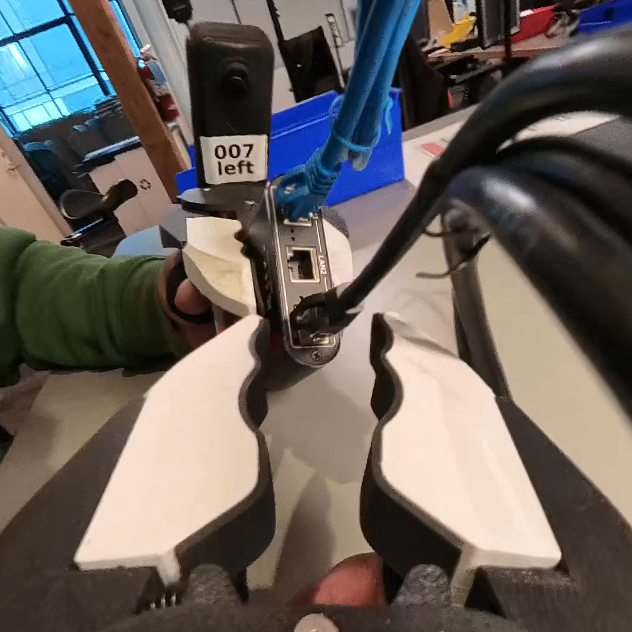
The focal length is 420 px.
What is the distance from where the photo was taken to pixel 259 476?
73 millimetres

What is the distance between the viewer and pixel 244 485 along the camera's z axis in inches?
2.83

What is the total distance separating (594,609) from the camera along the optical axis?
53mm

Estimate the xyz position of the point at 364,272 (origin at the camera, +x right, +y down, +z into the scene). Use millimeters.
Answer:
(13, -11, 115)

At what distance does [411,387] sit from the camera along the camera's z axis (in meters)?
0.095

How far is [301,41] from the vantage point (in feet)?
12.495

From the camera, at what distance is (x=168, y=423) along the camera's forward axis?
0.086 metres

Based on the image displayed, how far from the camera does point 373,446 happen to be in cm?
7.9

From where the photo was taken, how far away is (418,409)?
3.45 inches

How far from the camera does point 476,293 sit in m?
0.295

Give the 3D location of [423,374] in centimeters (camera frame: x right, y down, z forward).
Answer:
(2.5, 1.4, 9.9)

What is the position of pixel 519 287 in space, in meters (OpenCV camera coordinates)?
(0.148, -0.018, 0.306)
